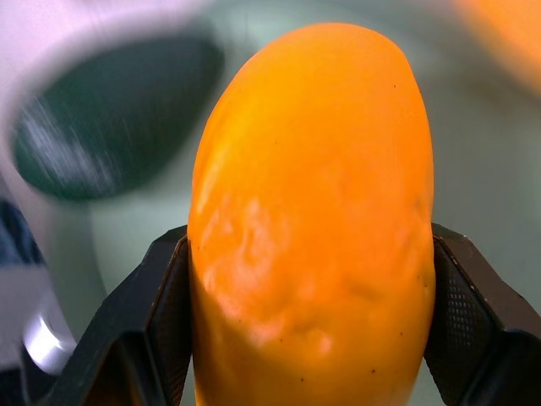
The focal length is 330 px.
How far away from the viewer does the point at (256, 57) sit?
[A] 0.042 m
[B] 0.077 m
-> [B] 0.077 m
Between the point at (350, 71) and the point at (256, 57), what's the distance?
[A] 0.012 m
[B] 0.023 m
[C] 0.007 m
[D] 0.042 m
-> [B] 0.023 m
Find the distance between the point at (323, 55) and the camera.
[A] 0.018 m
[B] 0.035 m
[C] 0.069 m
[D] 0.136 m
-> [C] 0.069 m
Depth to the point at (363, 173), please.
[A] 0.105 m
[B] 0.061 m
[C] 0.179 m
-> [B] 0.061 m
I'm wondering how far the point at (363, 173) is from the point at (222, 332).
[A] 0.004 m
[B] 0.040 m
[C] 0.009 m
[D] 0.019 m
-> [B] 0.040 m
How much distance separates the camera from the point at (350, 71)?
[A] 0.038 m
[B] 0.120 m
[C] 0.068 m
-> [C] 0.068 m
